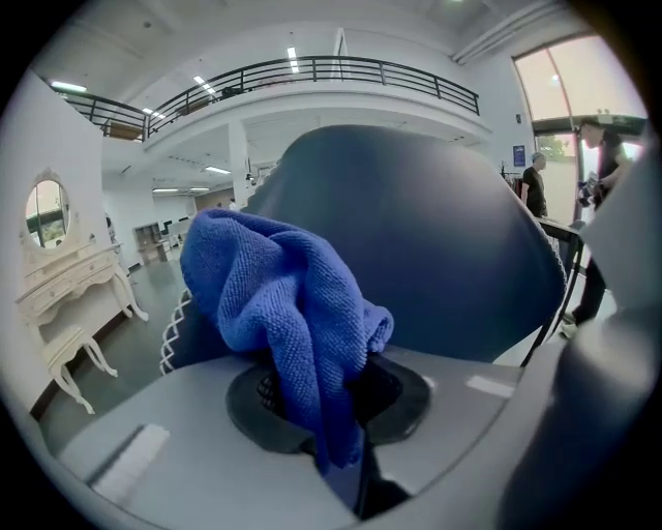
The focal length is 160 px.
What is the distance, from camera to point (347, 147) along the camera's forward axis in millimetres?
116

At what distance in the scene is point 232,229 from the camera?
66 mm

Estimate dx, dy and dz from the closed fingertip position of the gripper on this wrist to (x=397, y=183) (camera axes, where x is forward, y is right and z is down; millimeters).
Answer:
(4, 50, -120)

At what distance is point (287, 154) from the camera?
0.390ft

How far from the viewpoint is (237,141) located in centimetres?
199.1

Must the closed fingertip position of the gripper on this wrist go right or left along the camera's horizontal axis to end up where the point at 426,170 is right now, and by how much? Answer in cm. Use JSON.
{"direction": "right", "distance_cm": 8.3}

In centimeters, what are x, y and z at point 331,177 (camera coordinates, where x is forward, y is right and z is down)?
(11.2, 0.3, -6.7)

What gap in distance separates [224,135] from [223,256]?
159.98 inches

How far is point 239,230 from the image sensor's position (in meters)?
0.066

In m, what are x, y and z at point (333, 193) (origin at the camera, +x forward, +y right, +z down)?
(0.111, 0.004, -0.053)

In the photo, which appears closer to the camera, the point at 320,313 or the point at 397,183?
the point at 320,313

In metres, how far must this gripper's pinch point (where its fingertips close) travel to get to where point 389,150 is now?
0.163

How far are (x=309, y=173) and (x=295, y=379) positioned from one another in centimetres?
13.0

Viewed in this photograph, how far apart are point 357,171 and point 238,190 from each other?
289.1 centimetres

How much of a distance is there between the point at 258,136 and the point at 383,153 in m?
4.372

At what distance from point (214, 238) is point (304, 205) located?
0.217ft

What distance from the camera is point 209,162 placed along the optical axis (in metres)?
3.602

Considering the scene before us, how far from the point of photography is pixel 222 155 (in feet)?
11.462

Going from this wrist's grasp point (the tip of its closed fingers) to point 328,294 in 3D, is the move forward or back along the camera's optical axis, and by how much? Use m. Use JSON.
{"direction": "back", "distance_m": 0.045}

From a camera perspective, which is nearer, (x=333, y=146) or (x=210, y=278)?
(x=210, y=278)

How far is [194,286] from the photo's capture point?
6.7cm

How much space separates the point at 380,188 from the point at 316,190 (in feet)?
0.167

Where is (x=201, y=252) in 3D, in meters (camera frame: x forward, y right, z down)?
(0.064, -0.062, -0.006)

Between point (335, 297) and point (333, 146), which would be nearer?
point (335, 297)

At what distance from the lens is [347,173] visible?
113 mm
